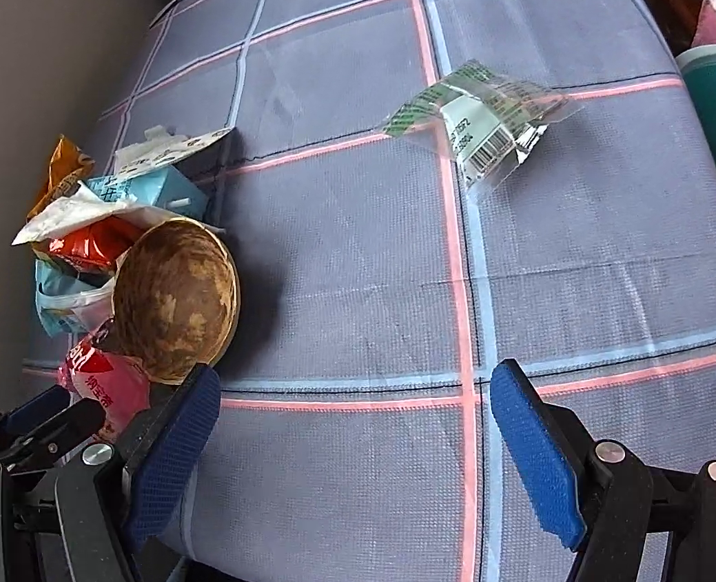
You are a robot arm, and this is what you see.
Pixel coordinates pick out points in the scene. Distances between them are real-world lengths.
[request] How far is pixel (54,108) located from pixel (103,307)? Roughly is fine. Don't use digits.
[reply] Forty-six centimetres
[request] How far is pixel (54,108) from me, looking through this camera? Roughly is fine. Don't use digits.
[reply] Forty-eight centimetres
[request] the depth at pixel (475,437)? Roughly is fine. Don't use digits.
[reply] Eighteen centimetres
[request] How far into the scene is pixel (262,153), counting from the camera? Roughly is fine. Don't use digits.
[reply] Twenty-nine centimetres
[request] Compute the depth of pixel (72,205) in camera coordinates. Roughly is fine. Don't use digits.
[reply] Twenty-two centimetres
